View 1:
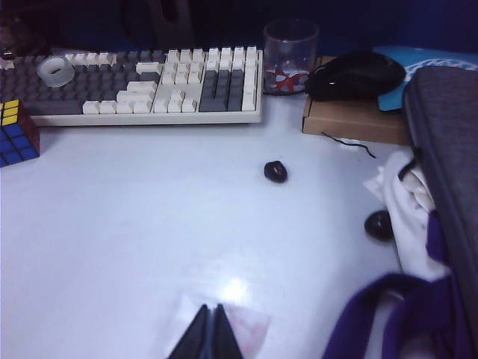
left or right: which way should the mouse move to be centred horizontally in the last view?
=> left
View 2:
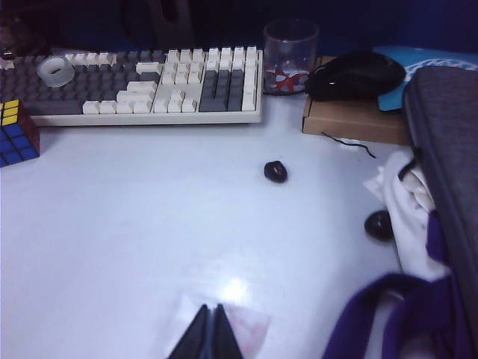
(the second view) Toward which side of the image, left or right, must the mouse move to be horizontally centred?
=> left
